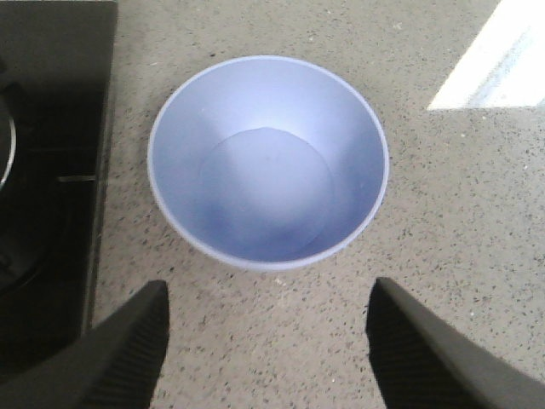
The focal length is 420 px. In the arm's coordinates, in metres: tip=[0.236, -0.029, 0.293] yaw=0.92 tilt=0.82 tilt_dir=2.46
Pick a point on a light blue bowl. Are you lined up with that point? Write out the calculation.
Light blue bowl: pixel (267, 152)
Spot straight below the gripper: (271, 362)
Offset right in the image ≈ 0.001 m
Offset up in the image ≈ 0.152 m
Image right, in the arm's axes = (cos(yaw), sin(yaw)) = (cos(0.92), sin(0.92)) = (0.606, 0.796)
Image up, in the arm's axes = (-sin(yaw), cos(yaw)) = (-0.796, 0.606)
Move = offset right × image right + offset up × image up = 0.001 × (0.606, 0.796) + 0.152 × (-0.796, 0.606) = (-0.120, 0.093) m
Goal = tip + move = (0.236, -0.029) + (-0.120, 0.093) = (0.116, 0.064) m
Distance to move = √((-0.120)² + 0.093²) = 0.152 m
Lined up (within 0.02 m)? 0.152 ≥ 0.02, so no
